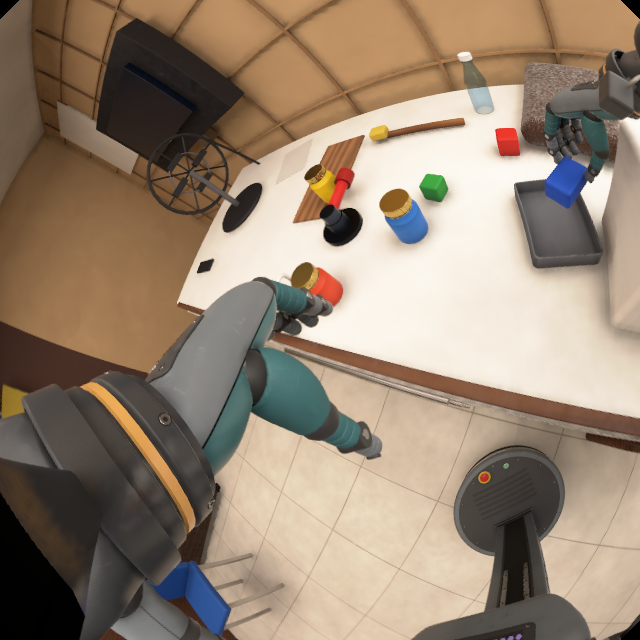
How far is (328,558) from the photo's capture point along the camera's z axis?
1.11 metres

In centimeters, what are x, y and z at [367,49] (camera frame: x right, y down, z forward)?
(15.9, -90.3, 54.1)

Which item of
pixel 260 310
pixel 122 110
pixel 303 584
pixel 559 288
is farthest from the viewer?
pixel 303 584

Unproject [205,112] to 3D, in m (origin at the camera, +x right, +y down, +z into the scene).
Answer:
(-0.496, -0.900, 0.823)

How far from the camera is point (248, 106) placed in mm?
934

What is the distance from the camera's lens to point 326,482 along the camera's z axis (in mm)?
1321

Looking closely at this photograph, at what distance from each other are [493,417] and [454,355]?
869 mm

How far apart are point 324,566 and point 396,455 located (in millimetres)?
877

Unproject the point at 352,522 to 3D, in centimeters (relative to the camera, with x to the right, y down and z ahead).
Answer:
(17.6, 109.6, 113.3)

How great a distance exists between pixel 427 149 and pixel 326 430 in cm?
70.3

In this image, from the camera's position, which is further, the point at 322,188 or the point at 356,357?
the point at 322,188

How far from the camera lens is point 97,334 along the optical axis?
190.6 centimetres

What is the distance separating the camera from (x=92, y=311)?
184.7cm

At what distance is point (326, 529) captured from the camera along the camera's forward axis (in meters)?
1.20

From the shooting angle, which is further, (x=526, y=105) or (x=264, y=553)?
(x=264, y=553)

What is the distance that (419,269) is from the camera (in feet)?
1.53

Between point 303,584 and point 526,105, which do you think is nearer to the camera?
point 526,105

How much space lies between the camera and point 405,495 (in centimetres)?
104.2

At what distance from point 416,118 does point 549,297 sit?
657 mm

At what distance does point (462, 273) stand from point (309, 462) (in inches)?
56.11

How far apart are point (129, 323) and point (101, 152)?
1663 mm

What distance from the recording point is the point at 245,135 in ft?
3.78

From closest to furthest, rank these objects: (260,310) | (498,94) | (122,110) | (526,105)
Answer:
(260,310) < (526,105) < (498,94) < (122,110)
